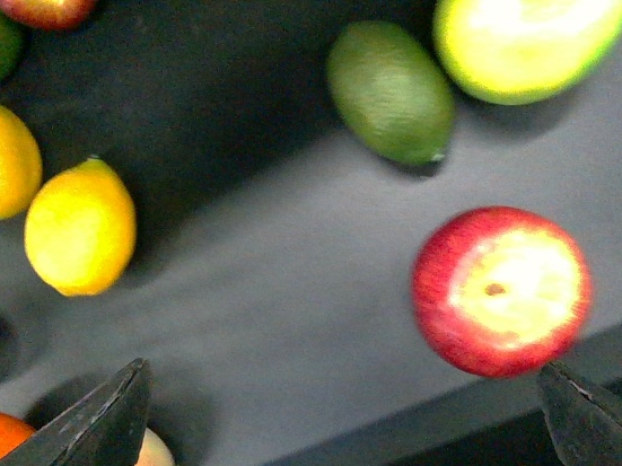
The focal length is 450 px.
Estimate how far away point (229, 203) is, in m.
0.301
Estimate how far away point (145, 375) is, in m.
0.095
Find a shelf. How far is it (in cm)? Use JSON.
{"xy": [282, 281], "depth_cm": 29.1}
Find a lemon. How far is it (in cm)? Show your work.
Position in the image: (80, 227)
Edges: (50, 180), (112, 283)
Apparent span = √((112 - 50)² + (283 - 180)²) = 120 px
True span ≈ 7.7 cm
Distance from the camera = focal length · true span / apparent span = 450 · 7.7 / 120 = 28.9 cm
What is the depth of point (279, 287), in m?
0.292
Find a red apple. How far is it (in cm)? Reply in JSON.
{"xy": [500, 290], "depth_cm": 19.0}
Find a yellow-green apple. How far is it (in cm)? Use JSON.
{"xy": [532, 34], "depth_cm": 18.5}
